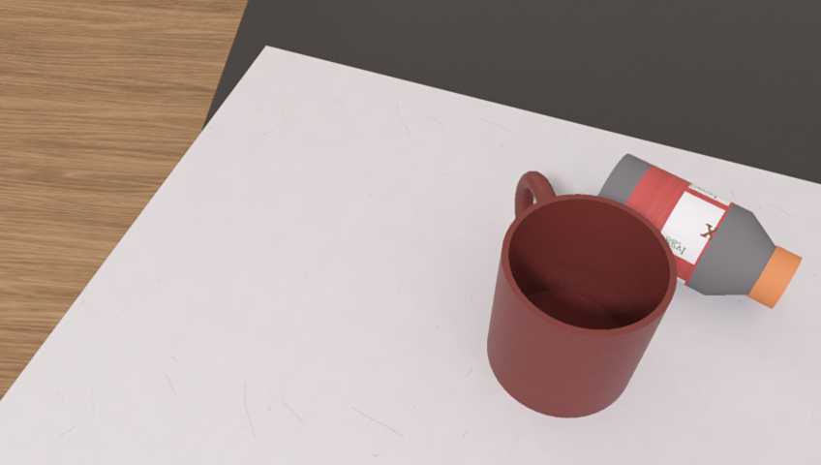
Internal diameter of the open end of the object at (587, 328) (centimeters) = 6.9
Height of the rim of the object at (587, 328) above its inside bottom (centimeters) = 7.6
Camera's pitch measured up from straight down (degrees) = 38
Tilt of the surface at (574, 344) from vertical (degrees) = 0
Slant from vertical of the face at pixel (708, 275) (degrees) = 13
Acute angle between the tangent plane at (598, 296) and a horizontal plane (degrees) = 89
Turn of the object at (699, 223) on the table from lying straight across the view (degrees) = 36
